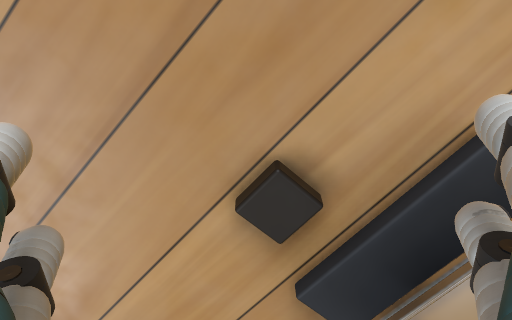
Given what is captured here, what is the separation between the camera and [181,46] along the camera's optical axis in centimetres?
26.6

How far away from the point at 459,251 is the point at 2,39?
0.34 metres

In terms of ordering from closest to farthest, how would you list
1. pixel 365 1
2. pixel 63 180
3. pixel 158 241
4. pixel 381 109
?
pixel 365 1
pixel 381 109
pixel 63 180
pixel 158 241

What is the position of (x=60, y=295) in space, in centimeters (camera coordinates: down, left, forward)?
(11.4, 16.4, 35.7)

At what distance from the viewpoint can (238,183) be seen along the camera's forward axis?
31.0 cm

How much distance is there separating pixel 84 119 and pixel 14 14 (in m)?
0.07

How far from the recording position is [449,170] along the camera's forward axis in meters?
0.29

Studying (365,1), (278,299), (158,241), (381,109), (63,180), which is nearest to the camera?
(365,1)

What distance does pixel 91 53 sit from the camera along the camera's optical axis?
267 millimetres

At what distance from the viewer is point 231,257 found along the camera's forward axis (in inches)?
13.42

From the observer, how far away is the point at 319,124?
0.29 m

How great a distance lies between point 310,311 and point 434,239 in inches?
4.88

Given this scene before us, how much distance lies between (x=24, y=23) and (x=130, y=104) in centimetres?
7.7

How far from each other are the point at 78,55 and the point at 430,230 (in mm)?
268

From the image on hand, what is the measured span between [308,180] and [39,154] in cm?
19.1

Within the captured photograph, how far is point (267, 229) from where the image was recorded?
1.007 ft

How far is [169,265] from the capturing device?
0.34 meters

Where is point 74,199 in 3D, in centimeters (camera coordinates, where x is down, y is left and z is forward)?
(2.9, 13.4, 31.5)

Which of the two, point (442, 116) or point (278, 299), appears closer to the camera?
point (442, 116)

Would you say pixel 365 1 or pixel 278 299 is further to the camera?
pixel 278 299

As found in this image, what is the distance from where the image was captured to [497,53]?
0.27m

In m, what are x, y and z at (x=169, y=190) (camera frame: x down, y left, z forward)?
(0.022, 0.063, 0.312)

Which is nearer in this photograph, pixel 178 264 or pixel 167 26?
pixel 167 26
